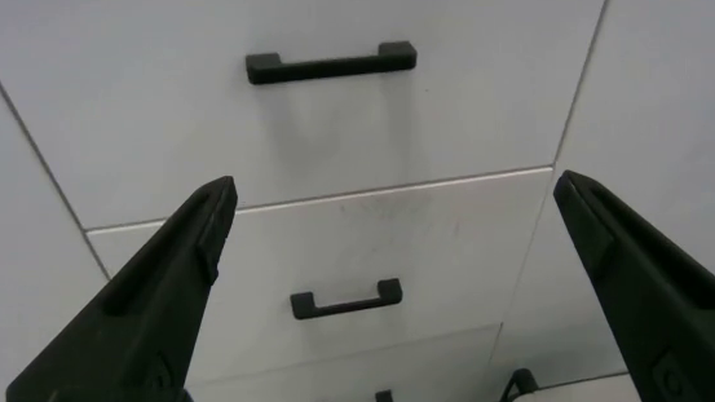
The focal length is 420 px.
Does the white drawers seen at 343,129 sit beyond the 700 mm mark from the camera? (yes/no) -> no
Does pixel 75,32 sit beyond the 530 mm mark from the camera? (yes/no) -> no
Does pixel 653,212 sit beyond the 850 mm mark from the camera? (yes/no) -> no
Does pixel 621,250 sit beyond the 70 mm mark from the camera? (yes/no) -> yes
